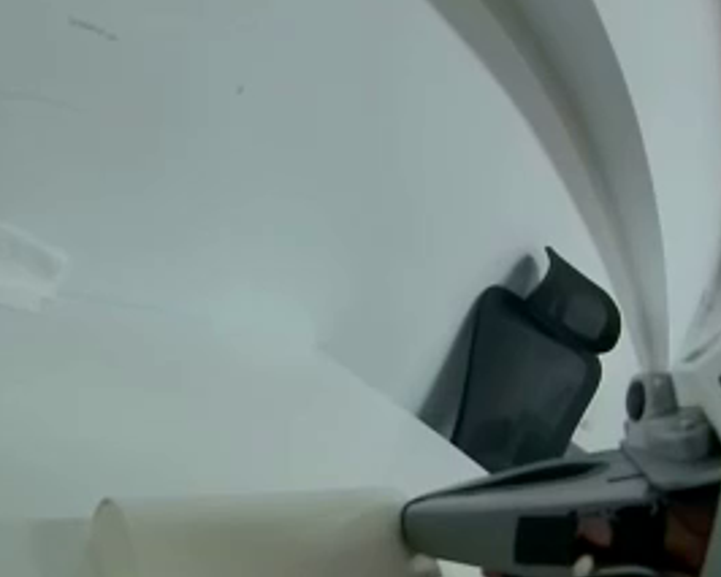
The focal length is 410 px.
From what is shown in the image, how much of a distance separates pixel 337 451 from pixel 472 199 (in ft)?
2.120

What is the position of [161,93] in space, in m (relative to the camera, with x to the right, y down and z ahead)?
(-0.191, -0.223, 0.414)

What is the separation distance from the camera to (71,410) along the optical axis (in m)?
0.186

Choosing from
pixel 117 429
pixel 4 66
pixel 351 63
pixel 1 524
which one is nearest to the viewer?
pixel 1 524

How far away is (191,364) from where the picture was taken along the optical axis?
1.131 feet

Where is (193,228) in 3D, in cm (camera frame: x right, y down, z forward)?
(-19.0, -7.9, 47.8)

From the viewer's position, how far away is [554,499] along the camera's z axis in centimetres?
14.6

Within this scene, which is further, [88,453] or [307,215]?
[307,215]

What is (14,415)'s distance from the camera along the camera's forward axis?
15.3cm

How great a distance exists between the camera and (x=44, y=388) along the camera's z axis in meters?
0.192

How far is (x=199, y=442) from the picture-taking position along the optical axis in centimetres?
22.3

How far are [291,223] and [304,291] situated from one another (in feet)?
0.347

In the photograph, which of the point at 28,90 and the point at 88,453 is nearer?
the point at 88,453

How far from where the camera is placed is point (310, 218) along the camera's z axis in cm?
59.7

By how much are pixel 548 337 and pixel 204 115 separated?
924 millimetres

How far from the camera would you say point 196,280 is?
0.498 metres

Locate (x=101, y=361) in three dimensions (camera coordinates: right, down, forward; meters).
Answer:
(-0.192, 0.047, 0.266)

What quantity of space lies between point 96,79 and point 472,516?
1.562 feet

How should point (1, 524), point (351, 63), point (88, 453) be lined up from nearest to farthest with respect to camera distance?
1. point (1, 524)
2. point (88, 453)
3. point (351, 63)

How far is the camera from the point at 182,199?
46.0 centimetres

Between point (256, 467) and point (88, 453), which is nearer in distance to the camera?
point (88, 453)

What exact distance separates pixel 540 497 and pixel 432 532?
51 millimetres

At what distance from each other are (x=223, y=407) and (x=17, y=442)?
165 mm
